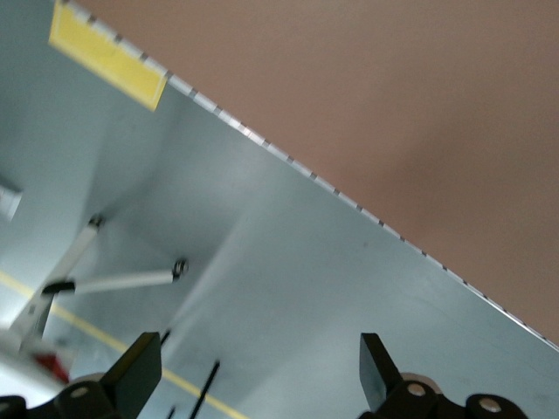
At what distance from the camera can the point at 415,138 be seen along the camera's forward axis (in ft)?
1.33

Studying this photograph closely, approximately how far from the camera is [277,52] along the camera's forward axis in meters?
0.39

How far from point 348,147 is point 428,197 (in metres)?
0.12

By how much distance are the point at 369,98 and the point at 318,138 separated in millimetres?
77

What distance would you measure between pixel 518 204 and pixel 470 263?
4.04 inches

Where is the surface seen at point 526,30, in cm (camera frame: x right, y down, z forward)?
(24.1, -18.1, 33.3)

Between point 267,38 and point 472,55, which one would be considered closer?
point 472,55

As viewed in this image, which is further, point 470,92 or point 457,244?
point 457,244

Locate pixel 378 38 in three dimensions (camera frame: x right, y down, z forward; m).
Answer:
(0.105, -0.189, 0.365)

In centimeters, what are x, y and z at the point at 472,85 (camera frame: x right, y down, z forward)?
(20.8, -14.0, 36.7)

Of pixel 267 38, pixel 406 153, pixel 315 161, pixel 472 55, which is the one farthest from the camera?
pixel 315 161

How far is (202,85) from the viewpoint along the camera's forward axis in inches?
17.14

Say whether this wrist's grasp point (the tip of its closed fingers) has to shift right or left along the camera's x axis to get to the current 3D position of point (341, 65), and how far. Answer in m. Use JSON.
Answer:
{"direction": "right", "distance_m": 0.078}

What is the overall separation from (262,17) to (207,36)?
0.232ft

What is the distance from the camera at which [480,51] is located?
1.146 feet

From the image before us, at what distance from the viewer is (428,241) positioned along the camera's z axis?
1.543 feet

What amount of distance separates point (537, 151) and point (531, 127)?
3.0cm

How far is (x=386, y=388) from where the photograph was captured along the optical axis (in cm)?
11.2

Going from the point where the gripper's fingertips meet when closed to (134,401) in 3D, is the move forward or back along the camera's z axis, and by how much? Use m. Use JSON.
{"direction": "back", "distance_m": 0.039}

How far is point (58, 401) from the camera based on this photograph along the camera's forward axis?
0.10m

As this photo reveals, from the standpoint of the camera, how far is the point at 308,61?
15.39 inches

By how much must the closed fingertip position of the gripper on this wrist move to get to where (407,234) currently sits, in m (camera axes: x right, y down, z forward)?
(0.185, -0.033, 0.308)

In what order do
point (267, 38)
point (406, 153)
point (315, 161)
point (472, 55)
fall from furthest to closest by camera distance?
1. point (315, 161)
2. point (406, 153)
3. point (267, 38)
4. point (472, 55)

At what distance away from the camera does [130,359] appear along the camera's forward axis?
0.409ft

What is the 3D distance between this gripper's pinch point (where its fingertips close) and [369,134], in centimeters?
32.0

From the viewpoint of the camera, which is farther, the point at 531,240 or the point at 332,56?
the point at 531,240

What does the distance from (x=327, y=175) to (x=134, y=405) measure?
0.37m
